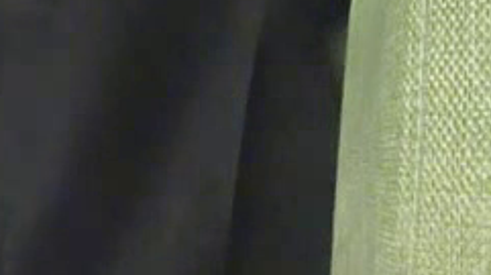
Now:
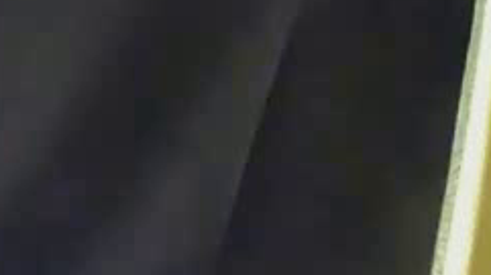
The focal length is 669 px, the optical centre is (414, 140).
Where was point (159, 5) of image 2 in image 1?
[139, 31]
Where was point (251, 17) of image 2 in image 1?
[223, 27]
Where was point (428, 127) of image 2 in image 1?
hidden
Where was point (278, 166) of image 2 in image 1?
[271, 161]
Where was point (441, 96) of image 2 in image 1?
hidden
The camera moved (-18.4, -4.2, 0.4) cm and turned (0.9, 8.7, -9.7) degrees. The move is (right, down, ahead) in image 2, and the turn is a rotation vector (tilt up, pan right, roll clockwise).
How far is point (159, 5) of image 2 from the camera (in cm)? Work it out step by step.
Match in image 1: (139, 31)
Lens distortion: too large to triangulate
Depth ≈ 98.4 cm
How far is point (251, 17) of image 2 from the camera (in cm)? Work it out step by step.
Match in image 1: (223, 27)
Lens distortion: too large to triangulate
Depth ≈ 102.5 cm
